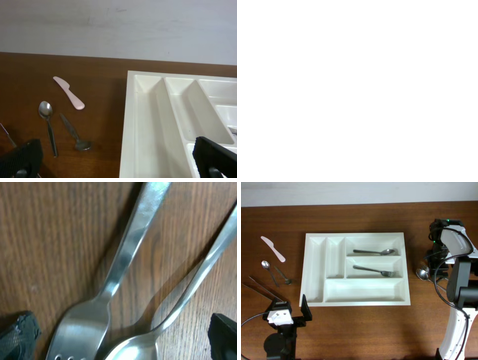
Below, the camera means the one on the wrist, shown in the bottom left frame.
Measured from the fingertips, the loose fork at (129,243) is 4 cm away.
